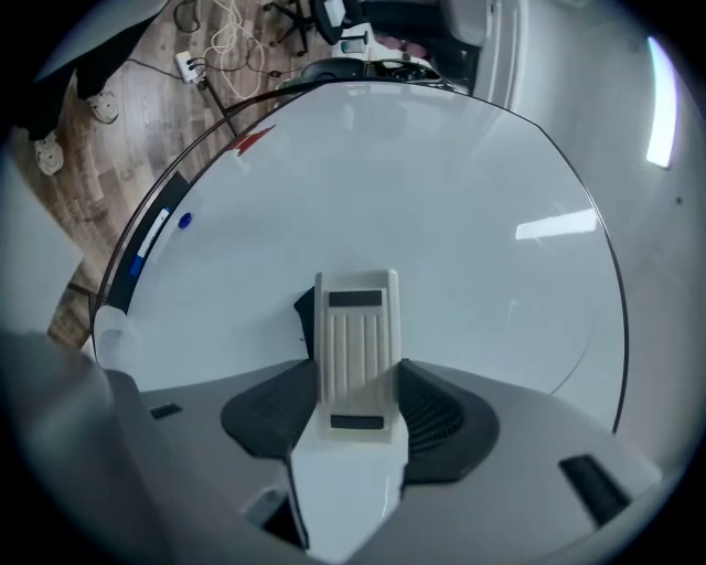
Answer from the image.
The eraser at pixel (356, 330) and the point at (337, 331): distance (mm)? Format: JSON
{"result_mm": 14}
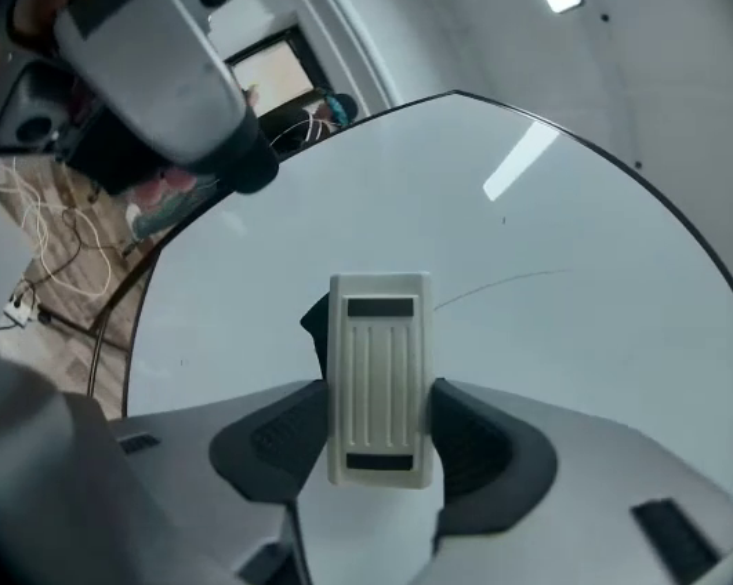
The point at (452, 148) and the point at (534, 167): distance (mm)? Format: JSON
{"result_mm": 118}
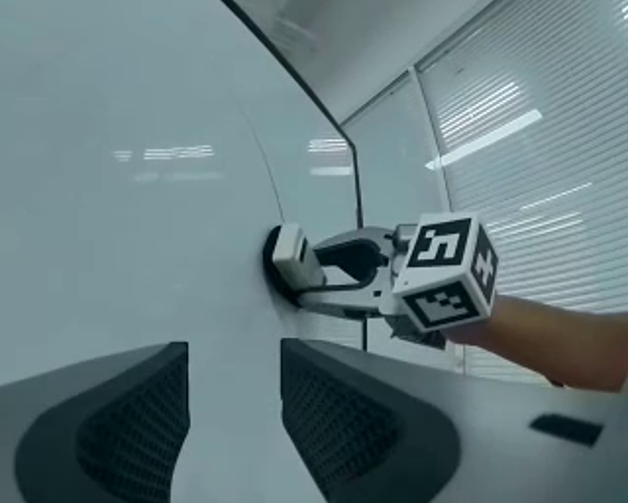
The point at (144, 14) and the eraser at pixel (287, 262): distance (mm)? Format: JSON
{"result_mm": 283}
